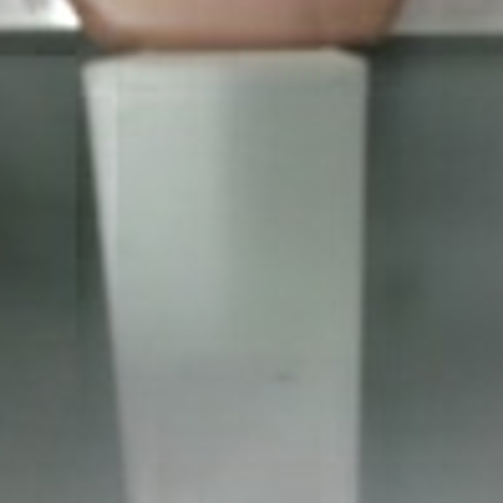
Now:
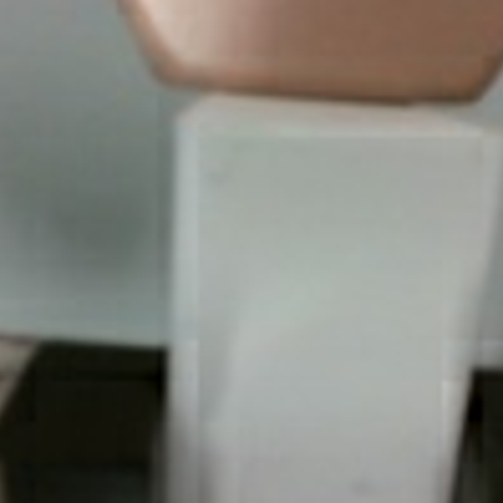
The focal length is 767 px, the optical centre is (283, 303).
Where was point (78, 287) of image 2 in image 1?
out of view
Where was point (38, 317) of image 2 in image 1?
out of view
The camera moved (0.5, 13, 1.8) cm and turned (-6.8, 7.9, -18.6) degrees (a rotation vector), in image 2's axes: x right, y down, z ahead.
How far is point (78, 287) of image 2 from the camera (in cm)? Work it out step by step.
In image 1: out of view, so can't triangulate
Depth by eye ≈ 18.9 cm
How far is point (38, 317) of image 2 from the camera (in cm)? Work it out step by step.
In image 1: out of view, so can't triangulate
Depth by eye ≈ 19.3 cm
